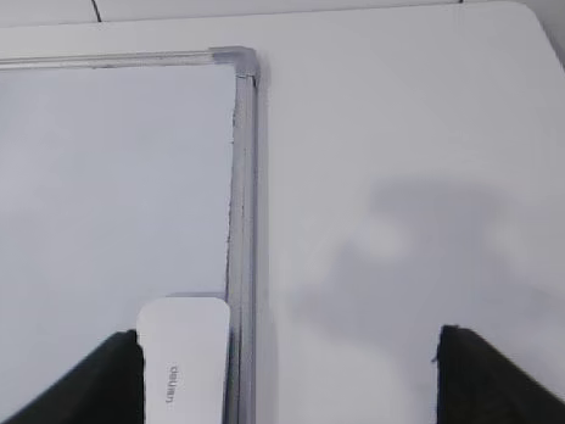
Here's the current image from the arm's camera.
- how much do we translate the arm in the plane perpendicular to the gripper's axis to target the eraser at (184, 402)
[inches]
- 2.3 in left; 6.4 in down
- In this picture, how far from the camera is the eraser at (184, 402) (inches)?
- 14.1 in
